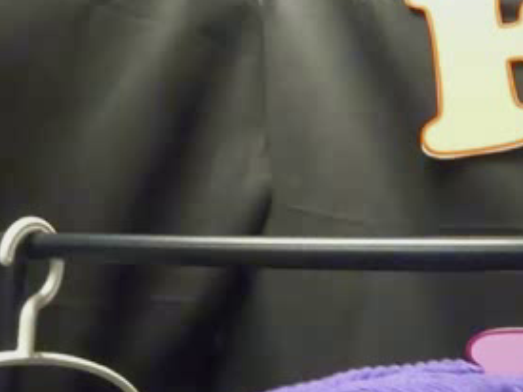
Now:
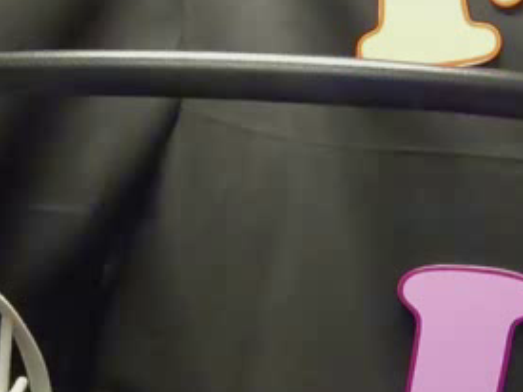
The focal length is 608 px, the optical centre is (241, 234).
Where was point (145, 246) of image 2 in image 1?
[251, 320]
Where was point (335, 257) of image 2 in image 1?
[412, 327]
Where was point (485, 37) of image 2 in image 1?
out of view
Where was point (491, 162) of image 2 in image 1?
out of view
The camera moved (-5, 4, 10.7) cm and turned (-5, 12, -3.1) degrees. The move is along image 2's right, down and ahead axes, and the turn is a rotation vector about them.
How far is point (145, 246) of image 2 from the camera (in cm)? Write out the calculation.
Same point in image 1: (251, 320)
Lens distortion: too large to triangulate
Depth by eye ≈ 69.2 cm
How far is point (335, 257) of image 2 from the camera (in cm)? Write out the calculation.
Same point in image 1: (412, 327)
Lens distortion: too large to triangulate
Depth by eye ≈ 62.8 cm
